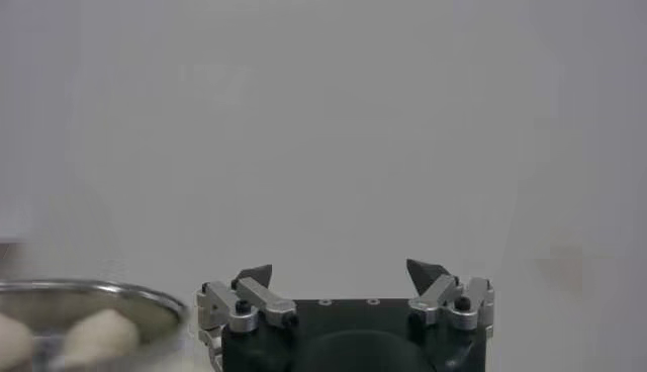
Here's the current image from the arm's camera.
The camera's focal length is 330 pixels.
> Out of the spot at pixel (310, 307) and the spot at pixel (627, 148), which is closer in?
The spot at pixel (310, 307), it seems.
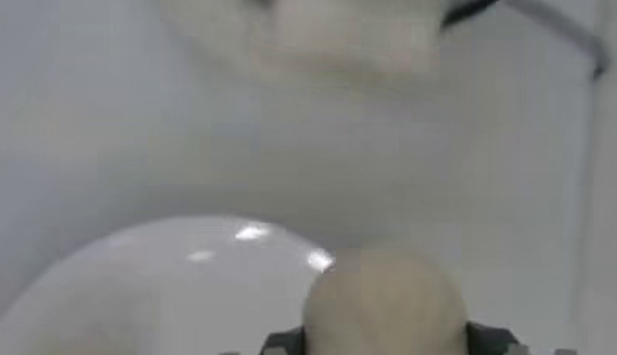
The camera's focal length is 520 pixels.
> Out of the plate near (63, 299) and the held bun near (385, 313), which is closer in?
The held bun, it seems.
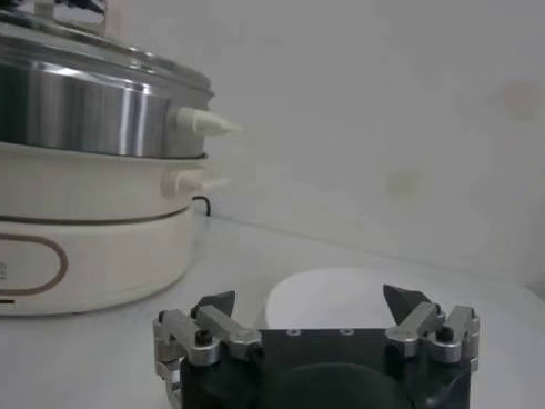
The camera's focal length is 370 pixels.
> Out of the white plate near (325, 283) and the spot at pixel (61, 280), which is closer in?
The spot at pixel (61, 280), it seems.
